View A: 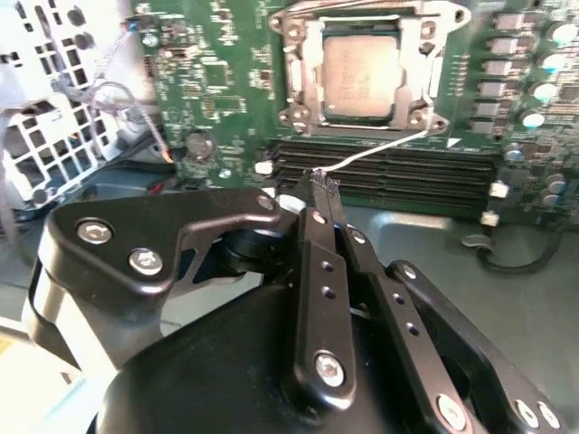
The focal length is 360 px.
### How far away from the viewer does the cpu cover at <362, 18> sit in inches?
about 7.2 inches

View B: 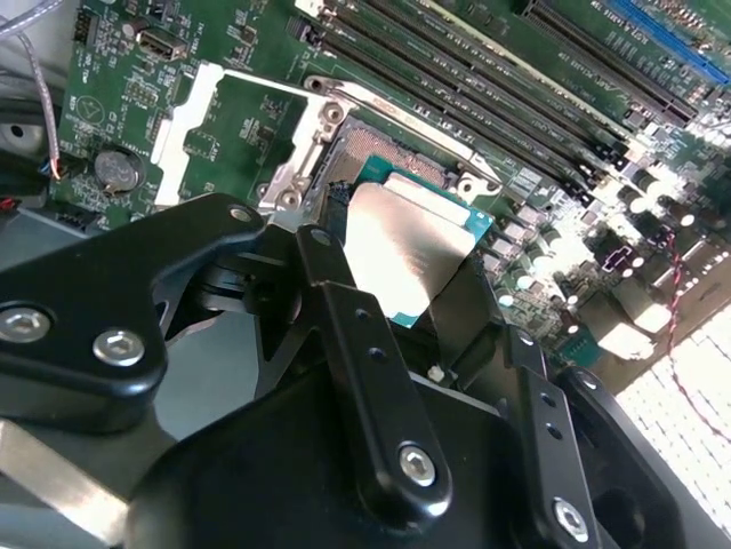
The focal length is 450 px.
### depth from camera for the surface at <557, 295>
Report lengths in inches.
about 9.9 inches

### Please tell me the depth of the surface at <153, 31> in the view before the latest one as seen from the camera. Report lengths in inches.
about 8.9 inches

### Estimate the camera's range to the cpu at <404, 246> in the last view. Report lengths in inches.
about 5.8 inches

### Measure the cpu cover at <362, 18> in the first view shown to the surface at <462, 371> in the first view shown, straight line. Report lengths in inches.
about 6.6 inches

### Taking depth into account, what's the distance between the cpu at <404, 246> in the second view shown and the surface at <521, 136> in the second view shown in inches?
about 3.7 inches

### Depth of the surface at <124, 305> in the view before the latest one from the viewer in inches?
about 2.7 inches

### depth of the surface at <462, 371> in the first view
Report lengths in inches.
about 3.6 inches

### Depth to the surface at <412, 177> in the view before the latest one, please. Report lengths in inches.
about 9.0 inches

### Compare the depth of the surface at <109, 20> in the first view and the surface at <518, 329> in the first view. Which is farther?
the surface at <109, 20> in the first view

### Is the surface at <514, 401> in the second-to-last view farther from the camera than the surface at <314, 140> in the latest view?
no

